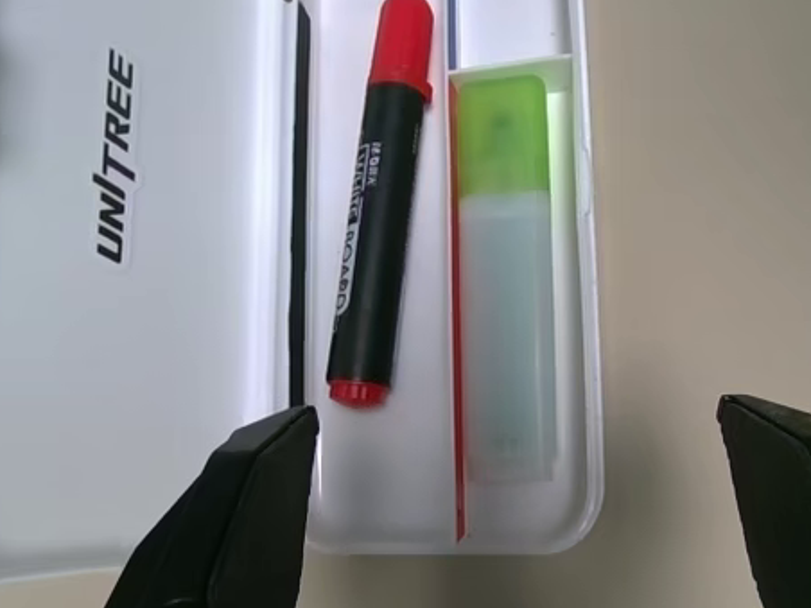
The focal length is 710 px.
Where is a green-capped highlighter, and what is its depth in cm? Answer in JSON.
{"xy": [503, 112], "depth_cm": 19.4}
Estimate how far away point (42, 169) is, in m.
0.15
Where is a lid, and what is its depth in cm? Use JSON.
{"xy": [92, 289], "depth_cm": 15.8}
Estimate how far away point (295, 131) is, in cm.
20.9
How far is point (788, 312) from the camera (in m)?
0.19
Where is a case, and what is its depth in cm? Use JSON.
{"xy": [131, 138], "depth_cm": 16.8}
